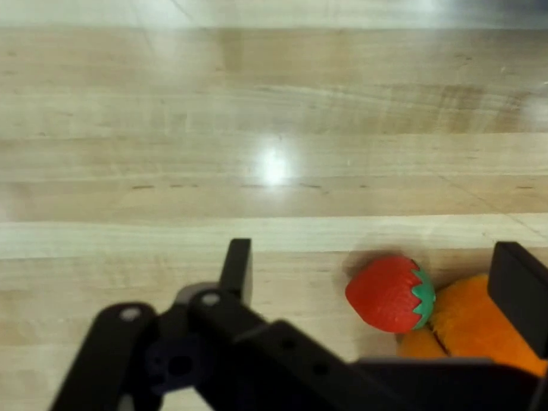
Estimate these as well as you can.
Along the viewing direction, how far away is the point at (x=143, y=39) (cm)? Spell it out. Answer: Twenty centimetres
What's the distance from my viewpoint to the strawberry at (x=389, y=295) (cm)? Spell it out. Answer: Twenty-four centimetres
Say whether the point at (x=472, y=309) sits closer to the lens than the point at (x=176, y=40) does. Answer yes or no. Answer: No
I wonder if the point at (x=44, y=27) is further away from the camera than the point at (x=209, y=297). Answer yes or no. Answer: Yes
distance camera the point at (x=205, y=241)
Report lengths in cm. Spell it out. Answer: Twenty-six centimetres
